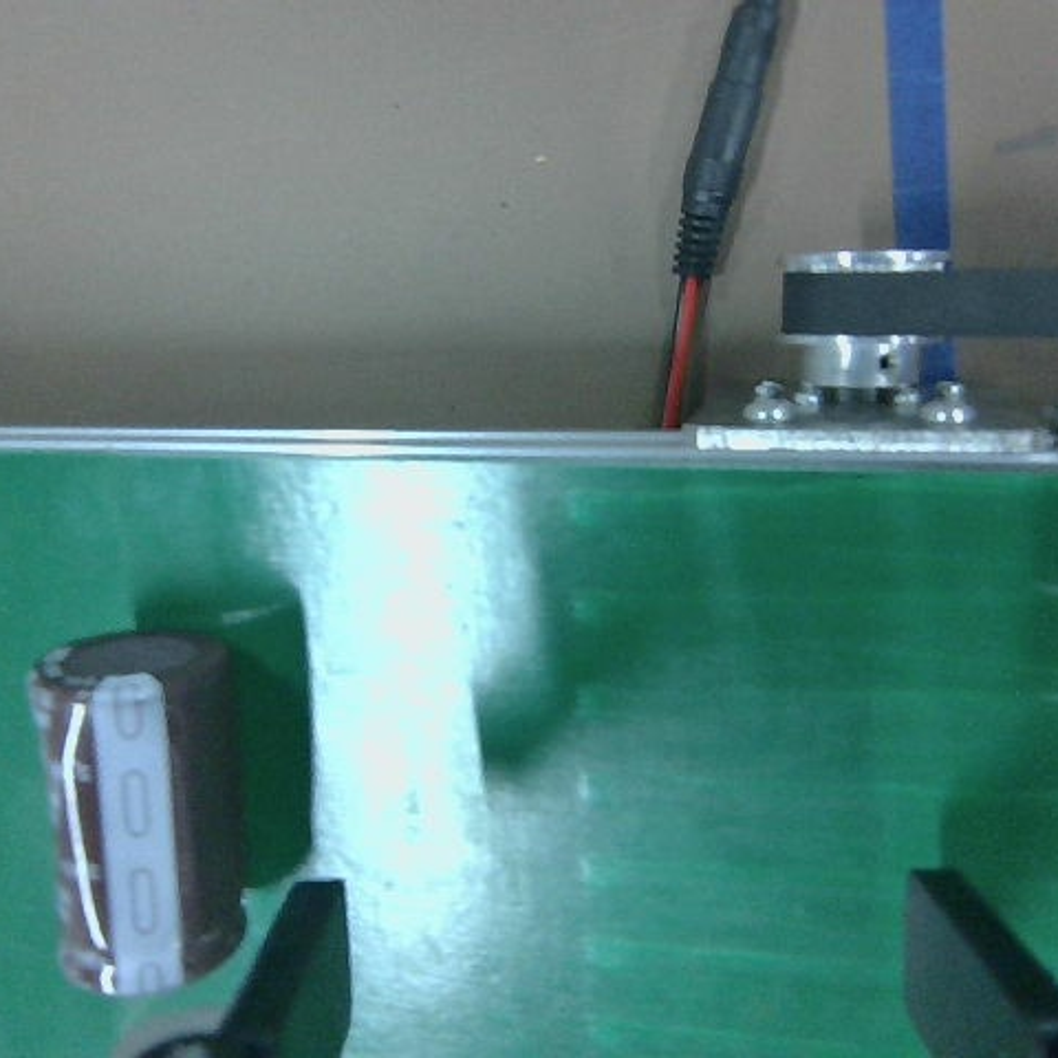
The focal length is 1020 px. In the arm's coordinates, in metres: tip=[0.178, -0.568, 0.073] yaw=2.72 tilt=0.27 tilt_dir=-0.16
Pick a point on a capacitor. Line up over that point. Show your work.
Capacitor: pixel (135, 715)
Spot straight below the gripper: (627, 891)
Offset right in the picture ≈ -0.072 m
Offset up in the picture ≈ 0.033 m
Picture right, in the arm's axes = (cos(yaw), sin(yaw)) = (cos(2.72), sin(2.72)) = (-0.912, 0.409)
Picture up, in the arm's axes = (-sin(yaw), cos(yaw)) = (-0.409, -0.912)
Move = offset right * picture right + offset up * picture up = -0.072 * (-0.912, 0.409) + 0.033 * (-0.409, -0.912) = (0.052, -0.060) m
New position = tip + move = (0.178, -0.568) + (0.052, -0.060) = (0.230, -0.628) m
Distance to move = sqrt(0.052^2 + (-0.060)^2) = 0.079 m
Already lined up (within 0.02 m)? 0.079 >= 0.02, so no
